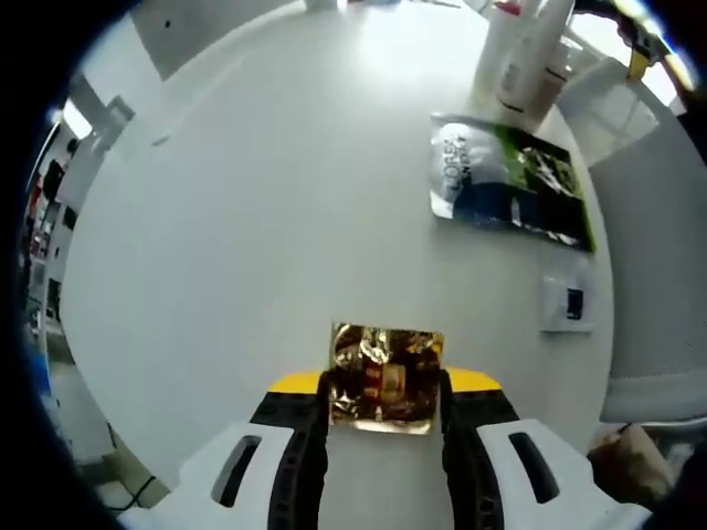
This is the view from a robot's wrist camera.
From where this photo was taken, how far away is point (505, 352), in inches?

Around 4.9 in.

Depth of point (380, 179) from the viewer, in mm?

Depth: 157 mm.

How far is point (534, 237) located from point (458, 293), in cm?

Close to 7.6 cm.

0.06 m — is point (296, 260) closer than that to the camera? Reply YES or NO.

NO.

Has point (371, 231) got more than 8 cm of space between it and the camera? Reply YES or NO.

YES.

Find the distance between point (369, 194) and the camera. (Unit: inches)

Roughly 6.0 in from the viewpoint.

